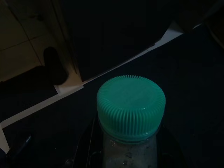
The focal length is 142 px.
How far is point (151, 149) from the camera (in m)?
0.07
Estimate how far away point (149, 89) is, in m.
0.07
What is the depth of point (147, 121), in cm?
6.2
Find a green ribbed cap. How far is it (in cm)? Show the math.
Pixel: (130, 107)
Endpoints: (97, 108), (164, 108)
Size in pixels = 164 - 97 = 67 px
Actual size ≈ 3.2 cm
Distance from the camera = focal length · actual size / size in pixels = 142 · 3.2 / 67 = 6.8 cm
